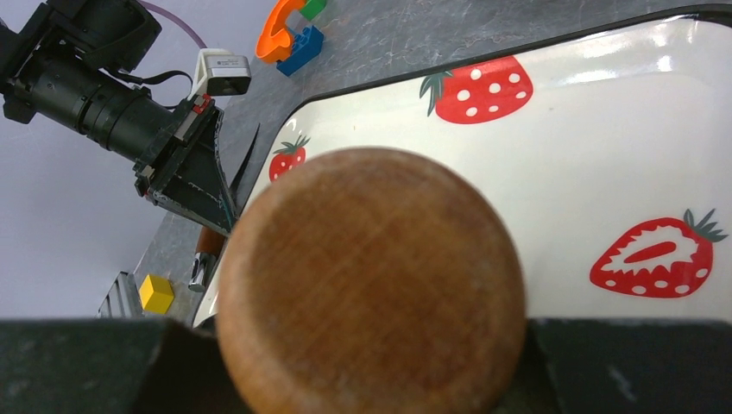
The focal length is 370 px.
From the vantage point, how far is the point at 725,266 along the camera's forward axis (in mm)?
125

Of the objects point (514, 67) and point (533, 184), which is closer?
point (533, 184)

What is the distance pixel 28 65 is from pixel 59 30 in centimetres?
3.7

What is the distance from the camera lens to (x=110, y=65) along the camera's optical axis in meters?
0.32

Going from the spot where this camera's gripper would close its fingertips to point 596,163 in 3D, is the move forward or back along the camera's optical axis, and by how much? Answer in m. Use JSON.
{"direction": "forward", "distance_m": 0.019}

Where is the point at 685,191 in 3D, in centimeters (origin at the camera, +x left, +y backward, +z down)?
(-12.3, -14.1, -0.6)

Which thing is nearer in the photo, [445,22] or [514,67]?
[514,67]

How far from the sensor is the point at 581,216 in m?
0.16

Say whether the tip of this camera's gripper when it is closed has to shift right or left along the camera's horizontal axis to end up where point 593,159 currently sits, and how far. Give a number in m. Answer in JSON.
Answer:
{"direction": "right", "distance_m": 0.106}

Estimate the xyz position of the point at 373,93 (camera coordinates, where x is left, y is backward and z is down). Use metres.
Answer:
(-0.007, -0.305, -0.094)

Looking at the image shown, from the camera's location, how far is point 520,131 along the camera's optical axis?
0.20 metres

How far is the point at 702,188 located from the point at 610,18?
0.362 feet

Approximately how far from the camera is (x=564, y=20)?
217 millimetres

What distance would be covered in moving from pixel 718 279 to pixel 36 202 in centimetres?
74.4

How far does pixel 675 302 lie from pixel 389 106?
0.709ft

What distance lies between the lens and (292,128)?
0.38 metres

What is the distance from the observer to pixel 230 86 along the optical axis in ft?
1.21

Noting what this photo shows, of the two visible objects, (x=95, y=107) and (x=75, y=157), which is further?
(x=75, y=157)

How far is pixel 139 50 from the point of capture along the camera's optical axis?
328 mm

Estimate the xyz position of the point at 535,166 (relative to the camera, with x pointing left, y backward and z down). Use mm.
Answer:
(-87, -188, -22)

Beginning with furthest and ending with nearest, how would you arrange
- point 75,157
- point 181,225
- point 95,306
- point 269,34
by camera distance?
1. point 95,306
2. point 75,157
3. point 181,225
4. point 269,34

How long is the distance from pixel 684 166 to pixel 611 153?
0.087 feet

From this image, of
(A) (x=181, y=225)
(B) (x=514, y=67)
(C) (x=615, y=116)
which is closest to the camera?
(C) (x=615, y=116)

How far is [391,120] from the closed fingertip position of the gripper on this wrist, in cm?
16.1

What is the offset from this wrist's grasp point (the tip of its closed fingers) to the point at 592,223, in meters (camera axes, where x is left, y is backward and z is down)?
(-0.099, -0.010, -0.011)

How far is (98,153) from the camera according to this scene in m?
0.58

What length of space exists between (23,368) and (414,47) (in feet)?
1.06
